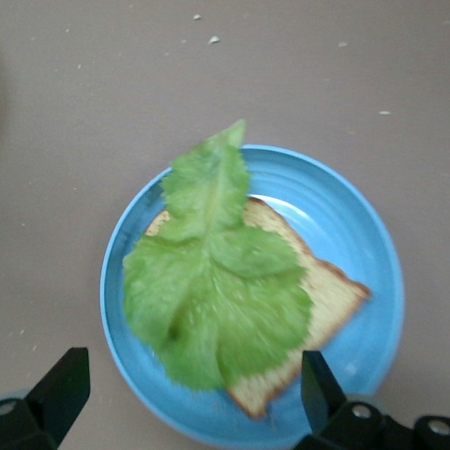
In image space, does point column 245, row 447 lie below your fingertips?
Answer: yes
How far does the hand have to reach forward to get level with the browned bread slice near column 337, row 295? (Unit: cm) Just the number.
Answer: 7.3
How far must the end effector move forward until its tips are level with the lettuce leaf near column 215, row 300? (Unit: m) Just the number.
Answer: 0.069
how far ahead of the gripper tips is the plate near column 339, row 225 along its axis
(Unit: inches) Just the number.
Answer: 3.5
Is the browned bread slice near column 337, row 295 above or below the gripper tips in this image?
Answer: above
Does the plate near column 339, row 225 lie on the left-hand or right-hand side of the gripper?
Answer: right
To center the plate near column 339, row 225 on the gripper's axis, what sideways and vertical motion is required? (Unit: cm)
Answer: 9.1 to the right, 5.1 up
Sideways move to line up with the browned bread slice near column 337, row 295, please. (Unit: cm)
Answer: 8.7 to the right
